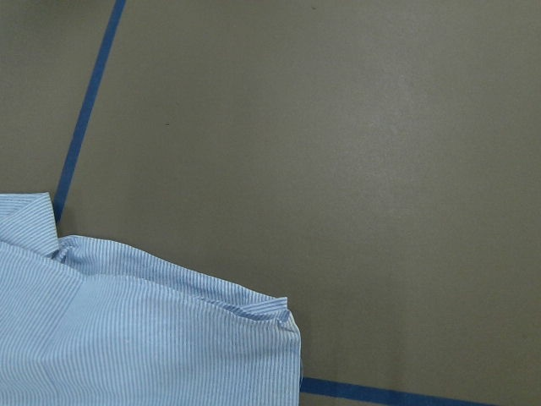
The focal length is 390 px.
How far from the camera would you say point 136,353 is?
0.269 metres

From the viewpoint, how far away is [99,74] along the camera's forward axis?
34.9 cm

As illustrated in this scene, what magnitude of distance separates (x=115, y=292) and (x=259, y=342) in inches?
4.40

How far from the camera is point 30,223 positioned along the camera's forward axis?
0.302m

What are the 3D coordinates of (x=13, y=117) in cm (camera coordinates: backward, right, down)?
(-33.9, -22.4, -7.4)

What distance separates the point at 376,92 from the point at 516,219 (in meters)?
0.150

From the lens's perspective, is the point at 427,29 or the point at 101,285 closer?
the point at 101,285

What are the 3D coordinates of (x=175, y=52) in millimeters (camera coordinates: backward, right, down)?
(-354, -87, -136)

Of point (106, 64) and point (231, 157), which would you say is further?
point (106, 64)

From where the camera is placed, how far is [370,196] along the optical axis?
308 millimetres

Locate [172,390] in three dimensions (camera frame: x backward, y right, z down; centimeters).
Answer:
(-26.6, -6.7, 12.8)

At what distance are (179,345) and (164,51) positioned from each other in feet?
0.828

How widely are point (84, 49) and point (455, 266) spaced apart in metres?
0.367

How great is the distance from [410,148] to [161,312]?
0.231 m

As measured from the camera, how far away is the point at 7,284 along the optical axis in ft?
0.951

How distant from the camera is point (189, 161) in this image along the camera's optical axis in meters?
0.321

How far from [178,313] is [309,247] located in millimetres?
107

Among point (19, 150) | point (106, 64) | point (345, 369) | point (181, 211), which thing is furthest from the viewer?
point (106, 64)

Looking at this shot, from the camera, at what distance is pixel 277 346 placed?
26.8cm

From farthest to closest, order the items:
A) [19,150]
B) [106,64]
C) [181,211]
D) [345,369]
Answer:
[106,64], [19,150], [181,211], [345,369]

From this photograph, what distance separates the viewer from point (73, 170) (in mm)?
323

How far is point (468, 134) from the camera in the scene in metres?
0.321

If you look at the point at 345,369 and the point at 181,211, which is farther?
the point at 181,211
